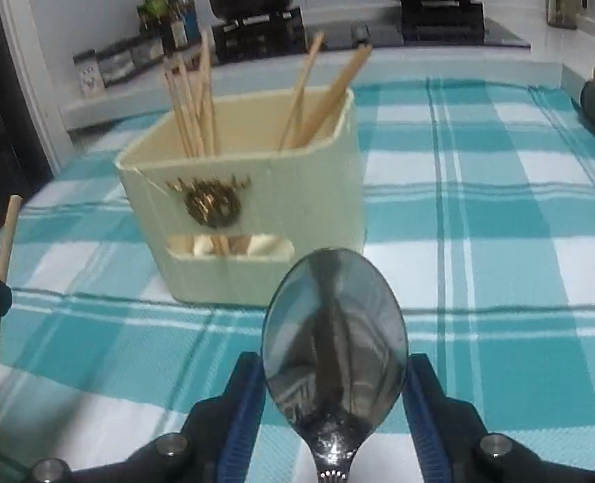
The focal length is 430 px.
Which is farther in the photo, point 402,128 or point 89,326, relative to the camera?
point 402,128

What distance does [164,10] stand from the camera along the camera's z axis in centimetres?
108.6

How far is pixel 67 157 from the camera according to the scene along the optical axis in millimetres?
877

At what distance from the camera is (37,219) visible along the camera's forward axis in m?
0.533

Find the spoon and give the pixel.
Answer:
(336, 350)

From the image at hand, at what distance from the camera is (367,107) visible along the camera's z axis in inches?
24.61

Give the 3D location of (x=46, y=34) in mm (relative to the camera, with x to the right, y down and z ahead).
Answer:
(-576, -463, 755)

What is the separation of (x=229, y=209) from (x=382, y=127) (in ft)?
1.166

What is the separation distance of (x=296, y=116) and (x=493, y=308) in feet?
0.714

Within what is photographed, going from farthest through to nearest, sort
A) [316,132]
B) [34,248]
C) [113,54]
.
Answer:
1. [113,54]
2. [34,248]
3. [316,132]

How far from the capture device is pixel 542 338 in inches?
9.53

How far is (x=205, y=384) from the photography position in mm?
267

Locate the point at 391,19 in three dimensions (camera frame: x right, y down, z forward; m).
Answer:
(0.244, -0.610, 1.028)

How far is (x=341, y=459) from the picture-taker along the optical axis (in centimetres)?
10.0

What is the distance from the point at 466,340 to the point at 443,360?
0.074 ft

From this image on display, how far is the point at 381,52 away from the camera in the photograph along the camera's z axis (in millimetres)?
705

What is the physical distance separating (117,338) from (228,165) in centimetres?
17.5

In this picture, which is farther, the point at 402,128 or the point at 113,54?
the point at 113,54
